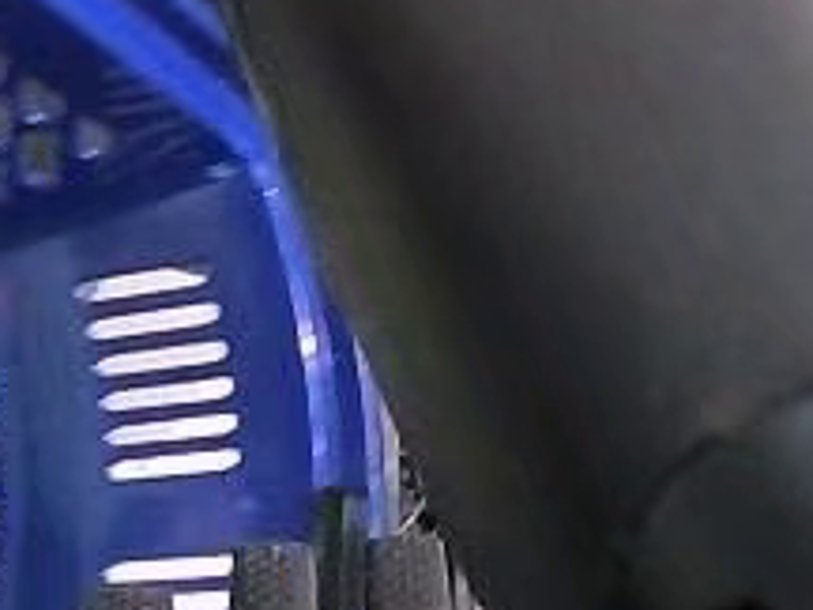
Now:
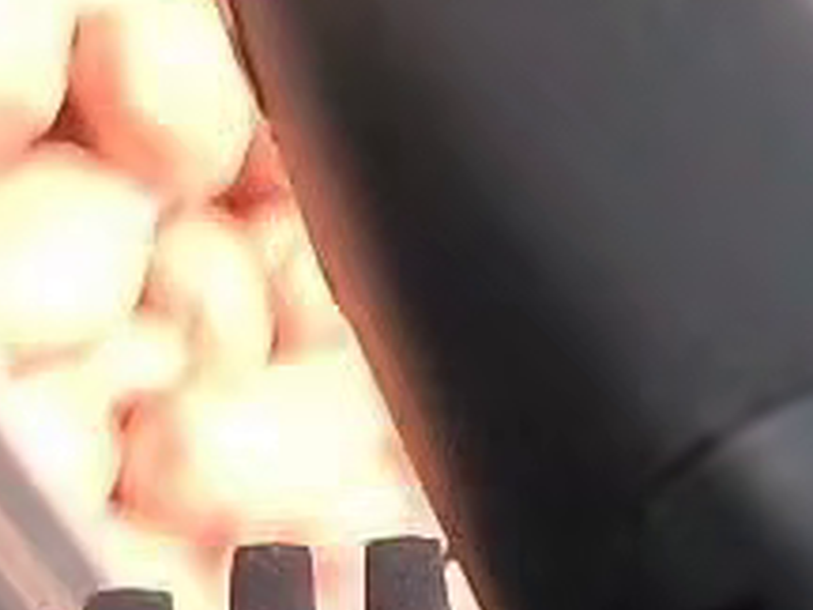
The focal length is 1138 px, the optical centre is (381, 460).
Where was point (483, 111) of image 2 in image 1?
on the gripper
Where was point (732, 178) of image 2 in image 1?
on the gripper
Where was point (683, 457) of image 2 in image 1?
on the gripper
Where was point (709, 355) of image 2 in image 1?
on the gripper
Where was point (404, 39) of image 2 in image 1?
on the gripper
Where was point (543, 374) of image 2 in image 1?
on the gripper
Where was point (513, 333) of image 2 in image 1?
on the gripper
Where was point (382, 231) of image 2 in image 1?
on the gripper
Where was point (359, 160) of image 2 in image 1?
on the gripper
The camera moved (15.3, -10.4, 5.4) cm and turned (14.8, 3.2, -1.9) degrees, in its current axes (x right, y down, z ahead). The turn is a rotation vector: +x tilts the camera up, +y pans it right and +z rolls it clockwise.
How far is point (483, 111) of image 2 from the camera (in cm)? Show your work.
Match in image 1: it moves with the camera, so can't triangulate
Depth by eye ≈ 6.4 cm
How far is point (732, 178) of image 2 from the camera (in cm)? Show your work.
Match in image 1: it moves with the camera, so can't triangulate
Depth by eye ≈ 5.9 cm
